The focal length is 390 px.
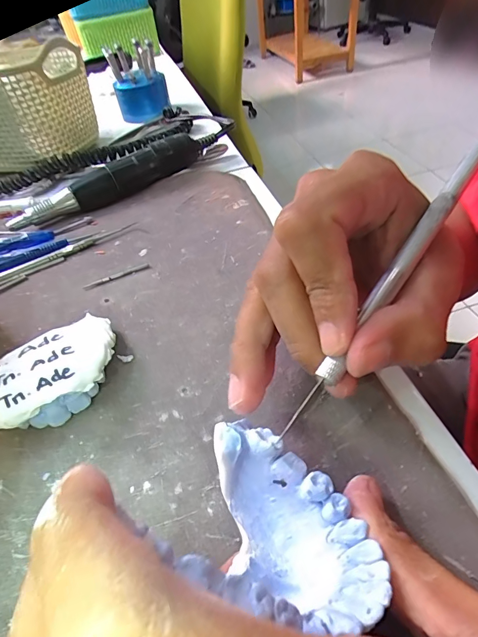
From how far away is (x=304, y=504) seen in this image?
120 millimetres

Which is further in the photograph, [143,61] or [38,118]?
[143,61]

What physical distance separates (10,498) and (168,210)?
0.205m

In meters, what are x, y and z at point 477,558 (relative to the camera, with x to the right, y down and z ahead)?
(0.073, 0.073, 0.119)

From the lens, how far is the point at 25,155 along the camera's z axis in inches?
13.52

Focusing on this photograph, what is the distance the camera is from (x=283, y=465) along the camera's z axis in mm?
124

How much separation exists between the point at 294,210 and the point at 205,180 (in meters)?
0.217

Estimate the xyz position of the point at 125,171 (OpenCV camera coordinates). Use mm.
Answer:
(-87, -113, 298)

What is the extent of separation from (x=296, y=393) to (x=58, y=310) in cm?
14.7

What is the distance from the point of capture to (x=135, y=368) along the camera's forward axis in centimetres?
18.9

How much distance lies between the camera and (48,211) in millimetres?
290

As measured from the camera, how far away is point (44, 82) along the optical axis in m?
0.314

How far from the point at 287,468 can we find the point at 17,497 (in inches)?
4.25

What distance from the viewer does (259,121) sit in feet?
7.848

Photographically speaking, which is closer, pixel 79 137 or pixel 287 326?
pixel 287 326

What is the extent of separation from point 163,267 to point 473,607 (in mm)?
208

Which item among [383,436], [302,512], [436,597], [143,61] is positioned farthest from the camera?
[143,61]

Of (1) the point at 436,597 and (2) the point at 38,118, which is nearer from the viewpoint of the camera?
(1) the point at 436,597

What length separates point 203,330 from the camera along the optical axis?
0.201 meters

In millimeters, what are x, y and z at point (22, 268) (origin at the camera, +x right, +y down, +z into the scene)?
(-141, -32, 253)

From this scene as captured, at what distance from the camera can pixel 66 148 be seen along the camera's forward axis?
1.174 feet

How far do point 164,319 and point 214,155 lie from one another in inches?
7.93

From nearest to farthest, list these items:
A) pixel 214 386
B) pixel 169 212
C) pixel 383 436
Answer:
pixel 383 436
pixel 214 386
pixel 169 212
